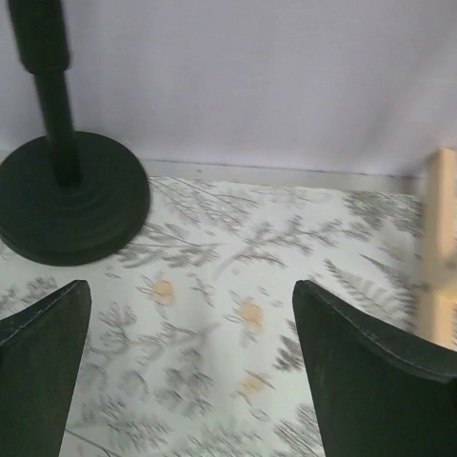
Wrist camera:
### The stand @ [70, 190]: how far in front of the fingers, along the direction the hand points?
11.5 cm

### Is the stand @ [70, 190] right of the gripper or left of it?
left

